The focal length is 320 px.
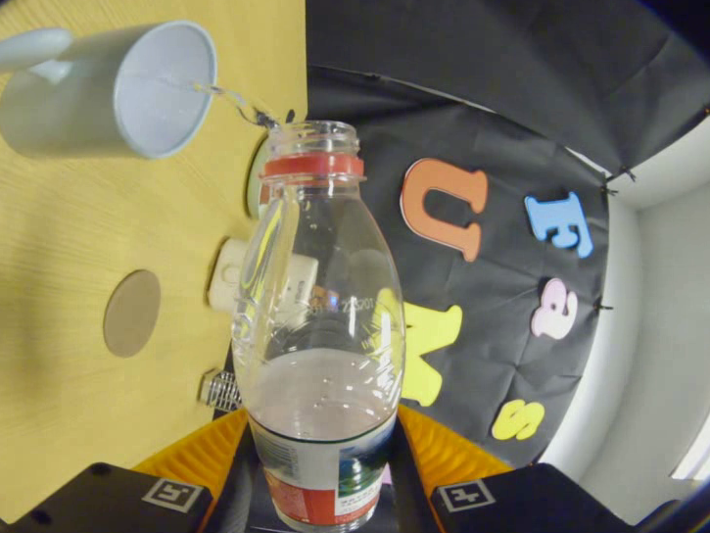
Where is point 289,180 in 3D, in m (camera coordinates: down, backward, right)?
(-0.031, -0.095, -0.020)

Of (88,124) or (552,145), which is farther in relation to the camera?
(552,145)

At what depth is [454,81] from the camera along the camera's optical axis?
88.5 cm

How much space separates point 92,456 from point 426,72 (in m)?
1.325

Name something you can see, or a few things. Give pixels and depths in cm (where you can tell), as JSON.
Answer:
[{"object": "small white box", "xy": [225, 275], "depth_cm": 47.1}, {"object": "white cup", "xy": [117, 92], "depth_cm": 7.3}, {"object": "round brown coaster", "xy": [132, 313], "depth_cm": 31.6}, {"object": "clear plastic bottle", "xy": [317, 313]}]

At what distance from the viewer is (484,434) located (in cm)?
93.7

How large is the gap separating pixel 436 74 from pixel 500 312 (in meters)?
0.924

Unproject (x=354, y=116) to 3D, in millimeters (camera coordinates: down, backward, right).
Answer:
(-544, -911, 9)

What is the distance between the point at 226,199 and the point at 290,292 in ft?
1.652

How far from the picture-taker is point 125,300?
0.982ft

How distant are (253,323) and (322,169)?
0.058 metres

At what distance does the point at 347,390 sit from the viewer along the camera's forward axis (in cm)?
9.0

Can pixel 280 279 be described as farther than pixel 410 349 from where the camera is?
No

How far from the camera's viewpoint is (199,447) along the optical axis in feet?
0.289

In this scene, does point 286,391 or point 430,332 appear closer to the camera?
point 286,391

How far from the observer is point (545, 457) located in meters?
1.039

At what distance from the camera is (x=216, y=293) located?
480mm

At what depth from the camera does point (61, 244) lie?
0.185 meters
